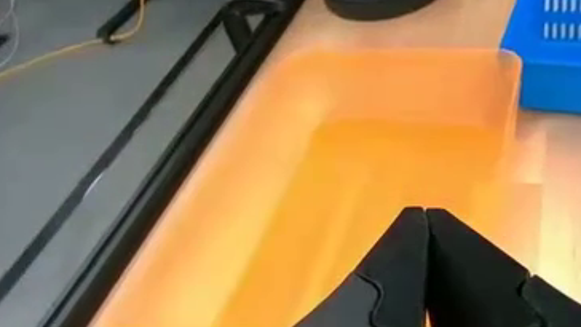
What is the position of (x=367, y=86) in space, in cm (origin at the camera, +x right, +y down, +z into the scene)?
(6.3, -6.1, 40.8)

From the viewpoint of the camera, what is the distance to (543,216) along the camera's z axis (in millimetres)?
315

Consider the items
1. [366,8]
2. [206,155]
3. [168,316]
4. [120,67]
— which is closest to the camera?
[168,316]

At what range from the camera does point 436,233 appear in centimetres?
8.9

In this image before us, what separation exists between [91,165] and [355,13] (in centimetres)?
176.7

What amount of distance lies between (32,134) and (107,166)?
1.865 ft

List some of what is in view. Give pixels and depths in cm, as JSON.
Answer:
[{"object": "orange bin", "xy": [331, 171], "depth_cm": 40.4}]

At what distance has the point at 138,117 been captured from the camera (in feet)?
7.280

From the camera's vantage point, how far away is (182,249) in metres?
0.341

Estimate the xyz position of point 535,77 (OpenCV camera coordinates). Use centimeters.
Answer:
(17.5, -6.1, 34.5)

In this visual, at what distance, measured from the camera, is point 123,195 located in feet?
6.246

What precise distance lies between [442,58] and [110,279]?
0.287 metres

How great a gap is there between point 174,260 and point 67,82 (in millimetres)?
2560

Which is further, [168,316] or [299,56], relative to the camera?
[299,56]

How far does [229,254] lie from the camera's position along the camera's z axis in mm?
368

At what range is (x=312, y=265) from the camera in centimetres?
34.9

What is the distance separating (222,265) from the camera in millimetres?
363

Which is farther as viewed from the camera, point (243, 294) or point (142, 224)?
point (142, 224)
